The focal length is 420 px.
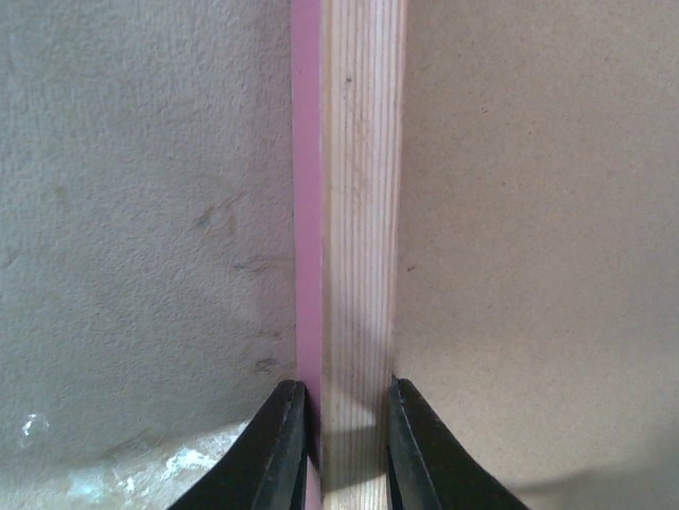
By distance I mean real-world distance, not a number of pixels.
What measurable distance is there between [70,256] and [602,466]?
17.0 cm

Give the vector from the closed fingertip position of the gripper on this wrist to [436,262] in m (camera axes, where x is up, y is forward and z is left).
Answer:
(0.032, 0.002, -0.021)

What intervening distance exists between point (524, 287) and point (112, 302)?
0.097 m

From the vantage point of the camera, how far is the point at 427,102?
3.54 inches

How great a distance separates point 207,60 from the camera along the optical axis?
77 mm

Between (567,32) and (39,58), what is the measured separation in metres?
0.109

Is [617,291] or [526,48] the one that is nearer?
[526,48]

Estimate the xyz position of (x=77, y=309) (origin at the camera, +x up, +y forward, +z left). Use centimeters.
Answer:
(-1.0, 7.9, 5.1)

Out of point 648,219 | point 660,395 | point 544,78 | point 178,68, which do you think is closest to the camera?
point 178,68

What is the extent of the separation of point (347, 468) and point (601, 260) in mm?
89

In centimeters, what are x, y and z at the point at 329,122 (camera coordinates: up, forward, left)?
(2.3, 7.2, 0.2)

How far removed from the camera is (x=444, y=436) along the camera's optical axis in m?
0.064

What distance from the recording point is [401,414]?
0.074 meters

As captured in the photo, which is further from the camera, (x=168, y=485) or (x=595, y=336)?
(x=595, y=336)

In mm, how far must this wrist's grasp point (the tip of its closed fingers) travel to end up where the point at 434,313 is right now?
30

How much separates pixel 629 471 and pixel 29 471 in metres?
0.182

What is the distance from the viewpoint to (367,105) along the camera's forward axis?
7.4 centimetres

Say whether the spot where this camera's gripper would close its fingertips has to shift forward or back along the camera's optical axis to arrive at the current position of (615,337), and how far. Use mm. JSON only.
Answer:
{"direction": "forward", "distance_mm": 31}

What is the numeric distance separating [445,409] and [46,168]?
10.4cm

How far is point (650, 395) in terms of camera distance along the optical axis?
14.1 cm

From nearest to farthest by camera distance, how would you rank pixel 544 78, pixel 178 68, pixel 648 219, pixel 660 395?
pixel 178 68
pixel 544 78
pixel 648 219
pixel 660 395

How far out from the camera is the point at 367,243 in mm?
78

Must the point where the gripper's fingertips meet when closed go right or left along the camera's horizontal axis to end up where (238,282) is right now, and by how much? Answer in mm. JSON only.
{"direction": "left", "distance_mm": 23}

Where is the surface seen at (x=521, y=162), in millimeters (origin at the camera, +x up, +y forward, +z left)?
(23, 99, -43)

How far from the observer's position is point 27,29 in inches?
2.64

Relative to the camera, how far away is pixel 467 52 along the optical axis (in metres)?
0.090

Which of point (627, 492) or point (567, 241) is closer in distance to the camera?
point (567, 241)
